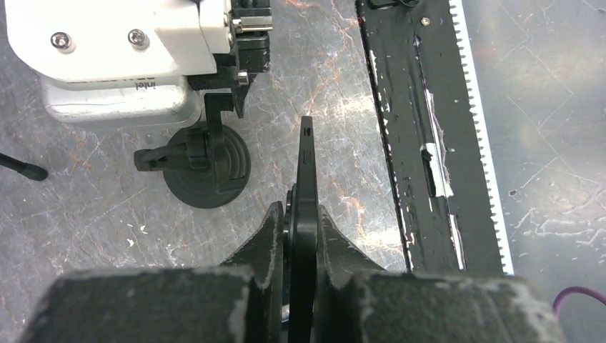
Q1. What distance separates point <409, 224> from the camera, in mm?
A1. 398 mm.

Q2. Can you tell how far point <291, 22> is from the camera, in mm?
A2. Roughly 404 mm from the viewpoint.

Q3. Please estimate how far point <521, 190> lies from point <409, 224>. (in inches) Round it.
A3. About 6 in, straight-line.

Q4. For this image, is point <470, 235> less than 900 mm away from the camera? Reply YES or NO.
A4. YES

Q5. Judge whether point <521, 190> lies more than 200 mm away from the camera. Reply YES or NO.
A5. YES

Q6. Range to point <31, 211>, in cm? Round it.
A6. Its depth is about 41 cm.

